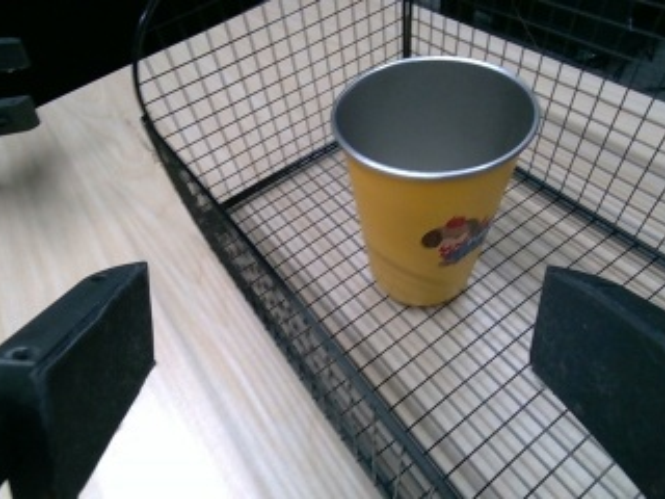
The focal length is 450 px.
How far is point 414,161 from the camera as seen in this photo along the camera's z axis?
0.877 ft

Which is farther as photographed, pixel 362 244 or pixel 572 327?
pixel 362 244

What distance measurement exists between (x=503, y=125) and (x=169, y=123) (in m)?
0.33

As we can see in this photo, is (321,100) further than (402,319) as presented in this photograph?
Yes

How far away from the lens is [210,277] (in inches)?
12.00

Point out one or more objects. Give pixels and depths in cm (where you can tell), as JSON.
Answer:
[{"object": "black wire basket", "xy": [210, 208]}, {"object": "yellow metal cup", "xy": [433, 177], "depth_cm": 17.3}]

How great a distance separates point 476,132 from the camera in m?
0.24

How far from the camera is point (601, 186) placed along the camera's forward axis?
12.35 inches

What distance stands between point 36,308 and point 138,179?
135 mm

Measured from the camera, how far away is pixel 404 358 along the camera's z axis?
253 millimetres

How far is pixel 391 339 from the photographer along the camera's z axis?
0.853 feet

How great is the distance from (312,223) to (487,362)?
0.15 metres

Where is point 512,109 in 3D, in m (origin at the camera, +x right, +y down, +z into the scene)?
(0.081, -0.064, 0.211)

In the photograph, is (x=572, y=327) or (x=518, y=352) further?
(x=518, y=352)

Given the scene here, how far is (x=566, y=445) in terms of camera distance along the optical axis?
0.714 ft

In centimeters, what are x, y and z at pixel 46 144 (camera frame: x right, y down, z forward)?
(-28.8, -10.6, 43.1)

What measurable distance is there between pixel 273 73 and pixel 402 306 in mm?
303

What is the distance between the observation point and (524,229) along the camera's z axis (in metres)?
0.30
